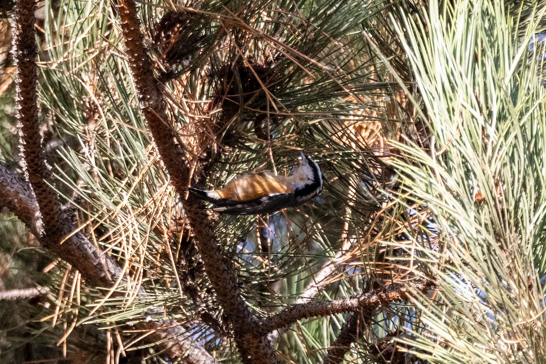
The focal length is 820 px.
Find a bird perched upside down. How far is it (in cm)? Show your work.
Position in the image: (265, 191)
Edge pixels: (190, 194), (321, 180)
Apparent size = sqrt((321 - 190)**2 + (194 - 180)**2) = 132 px
Actual size ~ 11.0 cm
Depth = focal length * actual size / apparent size = 820 * 11.0 / 132 = 68.3 cm
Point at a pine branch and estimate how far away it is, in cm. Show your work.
Position in the image: (338, 306)
Edge pixels: (262, 322), (426, 286)
Apparent size = sqrt((426 - 262)**2 + (322 - 286)**2) = 168 px
Actual size ~ 12.3 cm
Depth = focal length * actual size / apparent size = 820 * 12.3 / 168 = 60.0 cm
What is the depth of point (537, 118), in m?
0.458
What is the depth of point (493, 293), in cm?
44.4
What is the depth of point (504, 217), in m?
0.452
